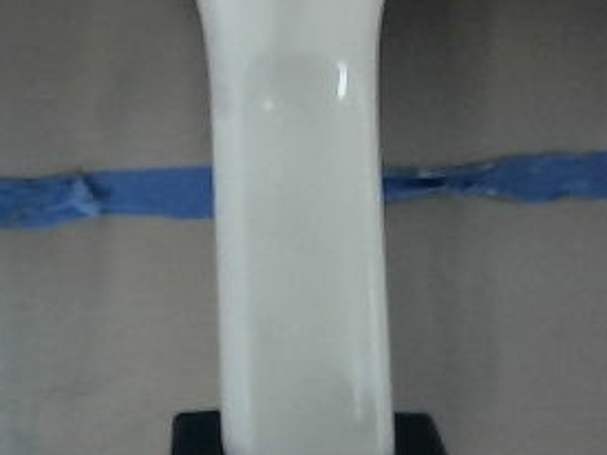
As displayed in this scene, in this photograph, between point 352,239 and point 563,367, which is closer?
point 352,239

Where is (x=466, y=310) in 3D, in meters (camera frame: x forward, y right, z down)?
(0.218, 0.033, 0.017)

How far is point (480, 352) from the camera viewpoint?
0.222 metres

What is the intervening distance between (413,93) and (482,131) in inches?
0.65

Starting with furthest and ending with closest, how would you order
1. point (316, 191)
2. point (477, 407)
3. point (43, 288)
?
point (477, 407) > point (43, 288) > point (316, 191)

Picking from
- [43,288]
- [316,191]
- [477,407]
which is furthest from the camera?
[477,407]

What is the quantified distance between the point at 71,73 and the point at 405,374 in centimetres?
9.2

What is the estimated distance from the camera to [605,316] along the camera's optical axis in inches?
8.89

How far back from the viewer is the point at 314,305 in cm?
14.0

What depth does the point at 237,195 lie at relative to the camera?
139 millimetres

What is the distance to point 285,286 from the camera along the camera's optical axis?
14.0 centimetres

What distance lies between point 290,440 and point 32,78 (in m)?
0.085

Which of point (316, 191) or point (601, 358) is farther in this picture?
point (601, 358)

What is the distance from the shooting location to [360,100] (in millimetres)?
140

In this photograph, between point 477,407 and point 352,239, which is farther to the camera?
point 477,407

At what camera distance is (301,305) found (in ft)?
0.459

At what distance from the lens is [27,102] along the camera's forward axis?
186mm

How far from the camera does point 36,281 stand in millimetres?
197

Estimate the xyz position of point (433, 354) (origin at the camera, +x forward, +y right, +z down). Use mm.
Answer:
(220, 27, 26)

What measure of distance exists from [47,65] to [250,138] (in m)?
0.063

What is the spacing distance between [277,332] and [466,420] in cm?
9.8

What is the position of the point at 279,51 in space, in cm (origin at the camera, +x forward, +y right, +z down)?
(13.8, -0.3, -2.4)
